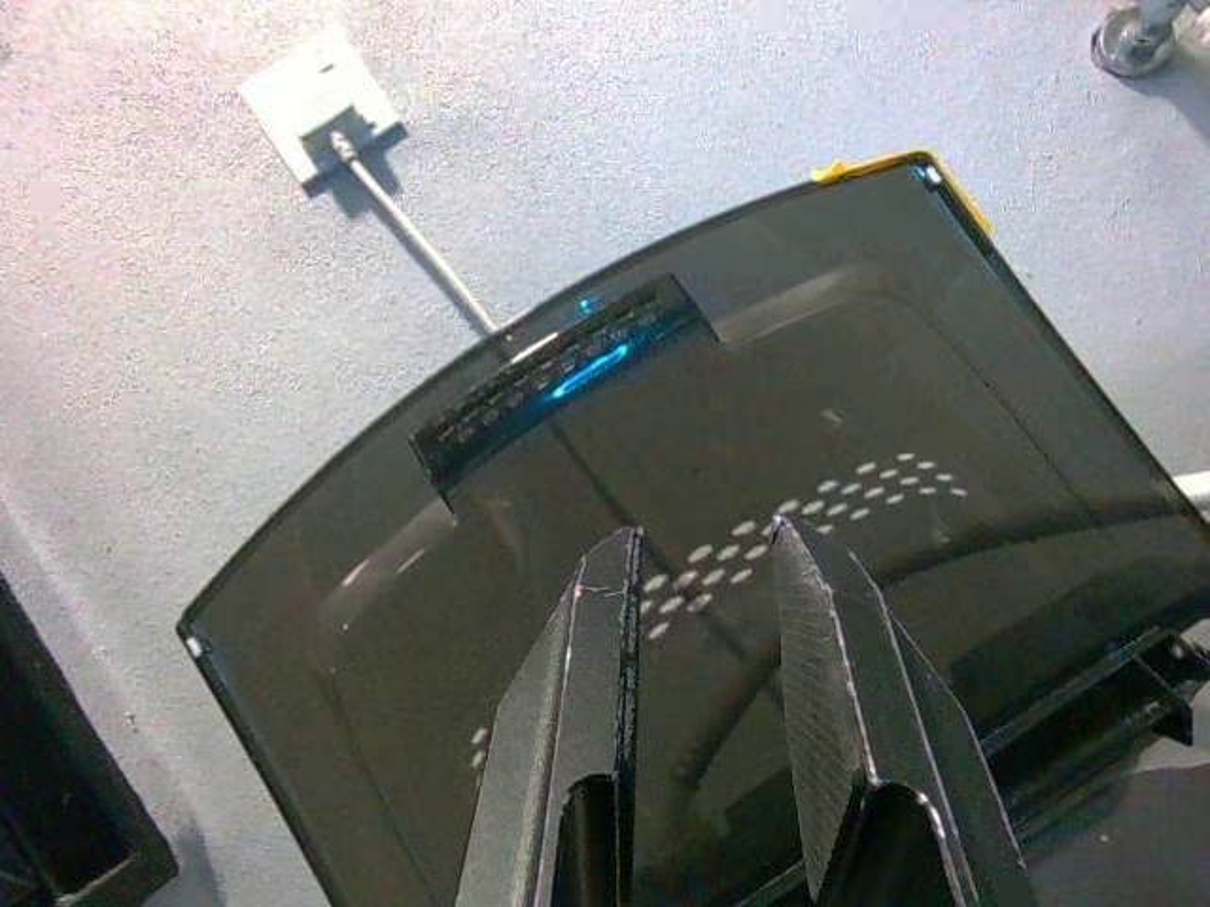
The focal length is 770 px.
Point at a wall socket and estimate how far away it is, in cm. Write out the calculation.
Location: (322, 91)
Opposite edges: (269, 138), (369, 73)
Apparent size = √((369 − 269)² + (138 − 73)²) = 119 px
True size ≈ 9.4 cm
Depth = focal length × true size ÷ apparent size = 770 × 9.4 ÷ 119 = 60.8 cm
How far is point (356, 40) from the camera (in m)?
0.614
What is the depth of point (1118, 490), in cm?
34.6
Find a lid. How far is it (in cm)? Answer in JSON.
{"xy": [795, 414], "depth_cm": 36.8}
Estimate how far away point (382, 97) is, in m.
0.605
